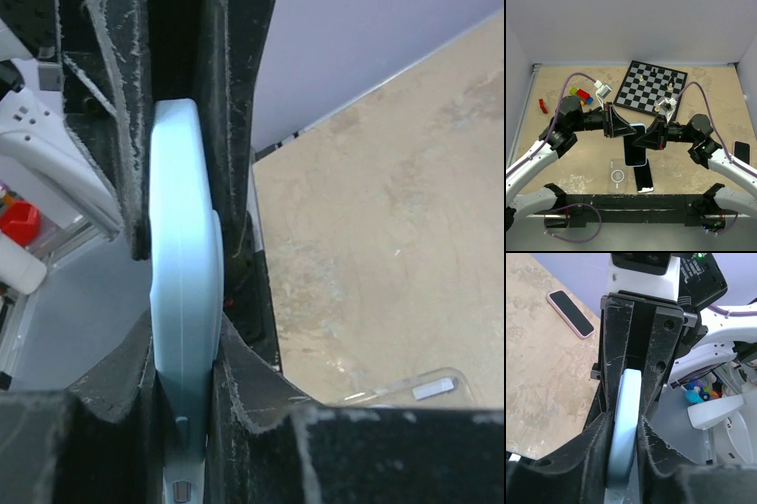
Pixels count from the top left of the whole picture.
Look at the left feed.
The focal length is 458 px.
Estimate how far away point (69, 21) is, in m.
0.15
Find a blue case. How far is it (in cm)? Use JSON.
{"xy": [186, 253], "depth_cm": 8.2}
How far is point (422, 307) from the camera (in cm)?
40.2
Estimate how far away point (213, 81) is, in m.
0.11
